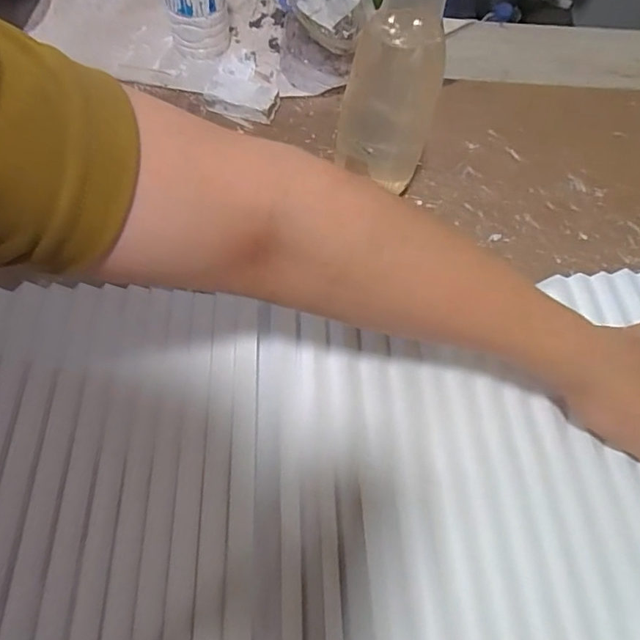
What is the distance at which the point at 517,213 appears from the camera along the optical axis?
19.32 inches

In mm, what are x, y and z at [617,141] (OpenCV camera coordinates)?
(313, -191, 544)

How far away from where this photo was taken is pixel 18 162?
0.166m

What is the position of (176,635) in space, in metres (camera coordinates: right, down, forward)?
(-0.078, 0.169, 0.286)

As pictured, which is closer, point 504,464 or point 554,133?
point 504,464

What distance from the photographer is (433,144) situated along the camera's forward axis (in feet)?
1.728

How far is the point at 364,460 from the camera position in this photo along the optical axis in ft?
1.127

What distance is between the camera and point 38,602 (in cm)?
29.7

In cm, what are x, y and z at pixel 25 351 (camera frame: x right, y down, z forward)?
(-21.1, 2.1, 35.7)

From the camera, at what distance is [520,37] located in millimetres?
635

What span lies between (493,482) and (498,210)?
26.9 centimetres

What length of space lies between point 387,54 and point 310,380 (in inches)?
9.26

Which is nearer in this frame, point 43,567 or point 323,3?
point 43,567

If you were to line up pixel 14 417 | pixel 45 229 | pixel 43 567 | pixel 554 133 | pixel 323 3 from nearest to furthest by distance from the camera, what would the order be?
pixel 45 229
pixel 43 567
pixel 14 417
pixel 323 3
pixel 554 133

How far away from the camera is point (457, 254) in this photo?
0.256 meters

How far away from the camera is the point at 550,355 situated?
301mm

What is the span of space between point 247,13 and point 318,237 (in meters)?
0.524

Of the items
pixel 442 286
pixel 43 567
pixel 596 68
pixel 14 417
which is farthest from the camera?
pixel 596 68

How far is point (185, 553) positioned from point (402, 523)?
13.1 centimetres

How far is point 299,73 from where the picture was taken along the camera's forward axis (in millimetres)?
568

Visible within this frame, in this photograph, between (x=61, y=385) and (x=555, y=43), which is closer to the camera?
(x=61, y=385)

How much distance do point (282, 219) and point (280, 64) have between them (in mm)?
436
